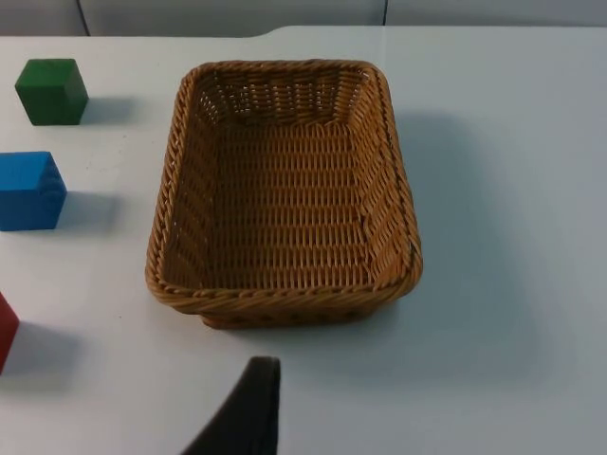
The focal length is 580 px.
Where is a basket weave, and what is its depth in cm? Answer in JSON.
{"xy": [285, 227], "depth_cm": 51.5}
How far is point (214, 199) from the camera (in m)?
0.54
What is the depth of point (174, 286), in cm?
40.1
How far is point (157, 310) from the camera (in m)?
0.46
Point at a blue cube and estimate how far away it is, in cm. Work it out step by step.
Location: (32, 187)
Edges: (33, 152), (33, 229)
Span in the image = 229 - 152 = 77 px
Physical span ≈ 6.9 cm
Depth = focal length · physical span / span in the image = 580 · 6.9 / 77 = 52.0 cm
